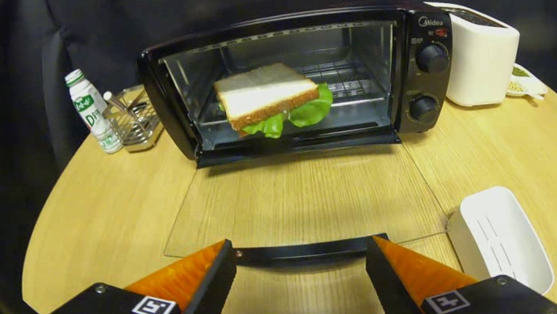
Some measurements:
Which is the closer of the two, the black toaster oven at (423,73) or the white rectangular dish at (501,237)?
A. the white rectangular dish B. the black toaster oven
A

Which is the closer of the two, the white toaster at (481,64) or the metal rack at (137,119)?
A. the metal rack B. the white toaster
B

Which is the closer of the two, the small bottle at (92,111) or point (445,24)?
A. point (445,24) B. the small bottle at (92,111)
A

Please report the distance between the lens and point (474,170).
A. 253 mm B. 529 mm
A

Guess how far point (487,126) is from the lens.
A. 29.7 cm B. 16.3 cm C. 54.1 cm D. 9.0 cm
A

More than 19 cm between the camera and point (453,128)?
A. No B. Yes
B

